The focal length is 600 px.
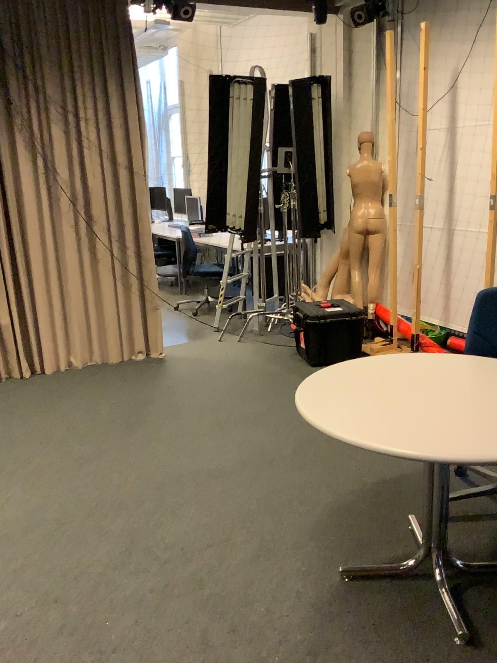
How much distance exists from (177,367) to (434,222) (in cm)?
237

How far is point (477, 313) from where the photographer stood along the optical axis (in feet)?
8.82

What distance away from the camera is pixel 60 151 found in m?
4.45

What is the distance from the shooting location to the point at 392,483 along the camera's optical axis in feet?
9.53

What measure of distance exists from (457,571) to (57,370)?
3476 mm

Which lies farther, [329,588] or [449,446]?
[329,588]

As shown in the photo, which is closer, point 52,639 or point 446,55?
point 52,639

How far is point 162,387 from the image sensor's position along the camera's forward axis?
14.2 feet

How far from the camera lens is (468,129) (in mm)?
4220

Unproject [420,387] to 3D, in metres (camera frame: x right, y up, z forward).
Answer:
(0.61, -0.20, 2.15)

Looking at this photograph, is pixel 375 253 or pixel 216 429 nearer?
pixel 216 429

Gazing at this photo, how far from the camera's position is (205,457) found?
3261mm

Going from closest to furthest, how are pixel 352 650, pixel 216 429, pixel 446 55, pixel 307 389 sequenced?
pixel 352 650 < pixel 307 389 < pixel 216 429 < pixel 446 55

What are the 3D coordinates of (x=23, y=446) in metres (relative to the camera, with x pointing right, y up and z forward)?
(-1.29, -0.66, 3.47)

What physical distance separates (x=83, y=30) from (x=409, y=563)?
4.11 m

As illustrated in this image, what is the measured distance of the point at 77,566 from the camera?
94.4 inches

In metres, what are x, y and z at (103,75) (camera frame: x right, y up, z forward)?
(-1.08, 1.90, 4.48)

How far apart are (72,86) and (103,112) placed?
0.90 feet

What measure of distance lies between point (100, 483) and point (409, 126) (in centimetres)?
342

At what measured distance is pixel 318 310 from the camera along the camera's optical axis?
470 centimetres

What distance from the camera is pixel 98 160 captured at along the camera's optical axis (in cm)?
458

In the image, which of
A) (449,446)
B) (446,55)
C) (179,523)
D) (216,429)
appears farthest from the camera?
(446,55)

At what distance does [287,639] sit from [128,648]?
520mm
